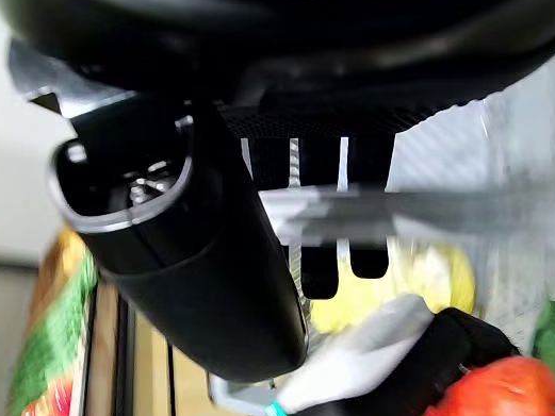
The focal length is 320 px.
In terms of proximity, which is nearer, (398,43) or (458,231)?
(398,43)

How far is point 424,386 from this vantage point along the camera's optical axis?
0.116 metres

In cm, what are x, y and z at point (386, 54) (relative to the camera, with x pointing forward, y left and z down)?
(5.1, -1.7, -2.3)

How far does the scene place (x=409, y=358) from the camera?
0.125 m

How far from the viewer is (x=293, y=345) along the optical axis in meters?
0.083

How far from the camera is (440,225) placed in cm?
12.3

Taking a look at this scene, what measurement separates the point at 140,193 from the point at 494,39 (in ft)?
0.199

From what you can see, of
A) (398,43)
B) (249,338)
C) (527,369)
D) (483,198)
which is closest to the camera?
(398,43)

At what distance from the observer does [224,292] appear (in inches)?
2.44

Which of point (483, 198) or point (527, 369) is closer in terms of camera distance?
point (527, 369)

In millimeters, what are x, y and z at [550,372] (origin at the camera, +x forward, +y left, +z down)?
(105, -97, 59)

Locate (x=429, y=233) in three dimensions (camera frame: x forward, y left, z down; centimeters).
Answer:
(12.2, -6.0, 1.0)

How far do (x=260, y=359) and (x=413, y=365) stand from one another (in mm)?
78

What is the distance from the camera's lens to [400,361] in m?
0.125

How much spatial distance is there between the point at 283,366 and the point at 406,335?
7.7cm

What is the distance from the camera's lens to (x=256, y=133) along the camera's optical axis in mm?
82

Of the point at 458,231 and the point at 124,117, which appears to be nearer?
the point at 124,117

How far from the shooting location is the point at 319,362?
0.134m

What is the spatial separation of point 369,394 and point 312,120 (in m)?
0.105

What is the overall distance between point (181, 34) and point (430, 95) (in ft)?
0.143

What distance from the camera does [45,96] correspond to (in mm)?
53

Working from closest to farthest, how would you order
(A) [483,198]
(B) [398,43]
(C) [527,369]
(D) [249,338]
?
(B) [398,43]
(D) [249,338]
(C) [527,369]
(A) [483,198]

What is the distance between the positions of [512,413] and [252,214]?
0.352 feet
